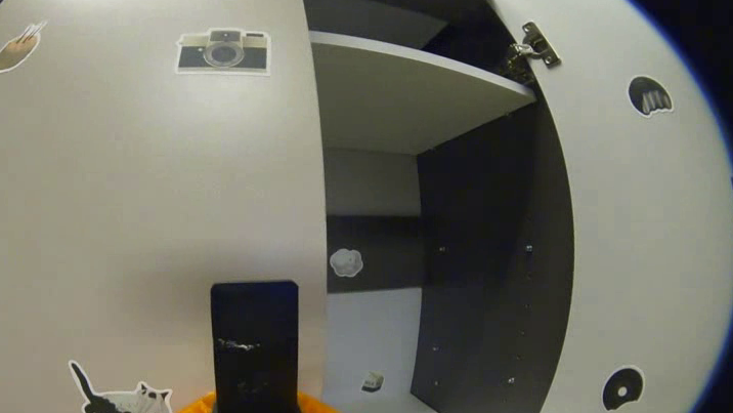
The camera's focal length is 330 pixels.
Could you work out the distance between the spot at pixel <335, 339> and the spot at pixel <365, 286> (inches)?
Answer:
3.7 in.
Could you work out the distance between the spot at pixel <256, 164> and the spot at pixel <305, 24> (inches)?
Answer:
4.0 in.
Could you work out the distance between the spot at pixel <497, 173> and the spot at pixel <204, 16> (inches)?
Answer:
12.4 in.
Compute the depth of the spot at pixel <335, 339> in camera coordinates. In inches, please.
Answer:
16.6 in.
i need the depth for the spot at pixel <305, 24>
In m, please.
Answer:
0.157 m.
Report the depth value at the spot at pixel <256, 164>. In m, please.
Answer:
0.132 m.
